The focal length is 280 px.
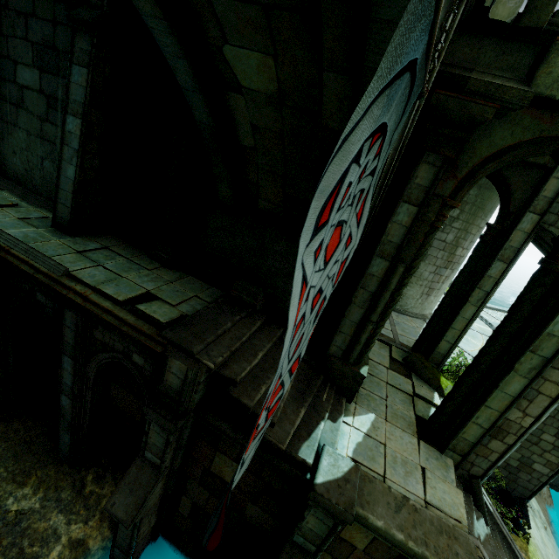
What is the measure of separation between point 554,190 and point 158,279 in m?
11.0

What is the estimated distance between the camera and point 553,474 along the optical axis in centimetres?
959

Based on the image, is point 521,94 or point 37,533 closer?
point 521,94

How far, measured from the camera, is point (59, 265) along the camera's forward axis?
20.7ft

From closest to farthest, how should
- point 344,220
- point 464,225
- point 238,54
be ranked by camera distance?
point 344,220
point 238,54
point 464,225

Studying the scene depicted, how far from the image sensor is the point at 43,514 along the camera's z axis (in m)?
6.88

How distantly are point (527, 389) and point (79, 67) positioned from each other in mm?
12312

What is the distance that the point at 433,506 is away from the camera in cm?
534

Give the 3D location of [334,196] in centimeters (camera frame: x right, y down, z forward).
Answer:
(30, -46, 154)

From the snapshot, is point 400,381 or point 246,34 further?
point 400,381

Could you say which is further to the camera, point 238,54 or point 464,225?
point 464,225

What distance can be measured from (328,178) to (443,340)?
10.3 metres

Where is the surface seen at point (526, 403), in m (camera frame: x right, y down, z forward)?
(5.09, 2.55, 5.76)

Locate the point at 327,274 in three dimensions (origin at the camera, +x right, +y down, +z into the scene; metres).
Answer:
(0.40, -0.04, 2.32)

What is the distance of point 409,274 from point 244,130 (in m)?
4.51

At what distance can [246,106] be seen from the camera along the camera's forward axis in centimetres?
486

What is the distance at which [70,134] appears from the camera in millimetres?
7258

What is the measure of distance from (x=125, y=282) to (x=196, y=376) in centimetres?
315

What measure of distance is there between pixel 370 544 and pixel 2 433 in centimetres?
988

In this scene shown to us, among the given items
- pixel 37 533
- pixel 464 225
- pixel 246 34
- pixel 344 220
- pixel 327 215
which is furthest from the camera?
pixel 464 225

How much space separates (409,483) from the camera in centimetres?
559

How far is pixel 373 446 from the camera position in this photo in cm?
614

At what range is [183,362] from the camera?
202 inches
